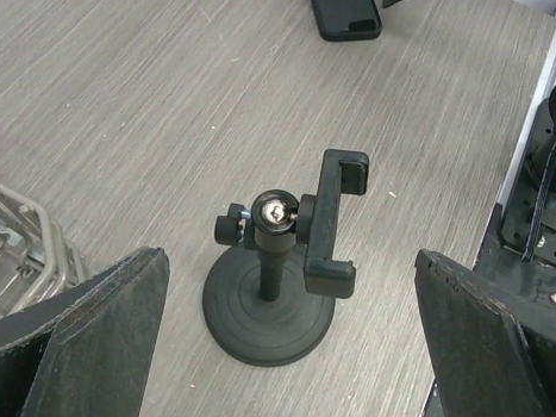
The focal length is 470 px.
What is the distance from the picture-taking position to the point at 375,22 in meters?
0.547

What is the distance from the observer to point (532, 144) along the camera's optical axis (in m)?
0.474

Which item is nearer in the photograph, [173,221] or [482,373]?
[482,373]

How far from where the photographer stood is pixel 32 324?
86mm

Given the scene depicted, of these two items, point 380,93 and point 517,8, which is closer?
point 380,93

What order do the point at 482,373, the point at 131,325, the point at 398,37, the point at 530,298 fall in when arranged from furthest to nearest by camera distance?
the point at 398,37, the point at 530,298, the point at 131,325, the point at 482,373

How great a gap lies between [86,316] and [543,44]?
63.3 centimetres

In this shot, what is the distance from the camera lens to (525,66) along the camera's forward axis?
1.769ft

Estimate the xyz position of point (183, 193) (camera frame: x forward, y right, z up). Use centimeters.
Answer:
(44.7, -8.8, 1.4)

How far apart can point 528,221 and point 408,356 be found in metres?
0.179

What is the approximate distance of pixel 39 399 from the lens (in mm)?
76

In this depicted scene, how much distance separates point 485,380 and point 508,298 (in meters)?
0.018

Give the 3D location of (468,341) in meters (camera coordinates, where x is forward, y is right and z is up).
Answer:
(0.103, 0.043, -0.030)

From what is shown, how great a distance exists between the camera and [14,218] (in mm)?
345

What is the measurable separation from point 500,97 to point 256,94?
0.276 metres

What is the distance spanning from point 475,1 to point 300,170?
351 millimetres

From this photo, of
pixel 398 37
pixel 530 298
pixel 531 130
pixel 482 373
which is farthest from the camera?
pixel 398 37

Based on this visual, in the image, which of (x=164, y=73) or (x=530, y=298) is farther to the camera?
(x=164, y=73)

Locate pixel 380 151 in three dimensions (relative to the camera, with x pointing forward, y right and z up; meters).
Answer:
(0.476, 0.106, 0.058)

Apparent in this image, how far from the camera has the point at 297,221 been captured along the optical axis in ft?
0.776

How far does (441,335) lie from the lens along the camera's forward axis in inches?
4.78

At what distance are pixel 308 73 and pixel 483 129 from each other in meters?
0.201

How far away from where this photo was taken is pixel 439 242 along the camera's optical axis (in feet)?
1.421
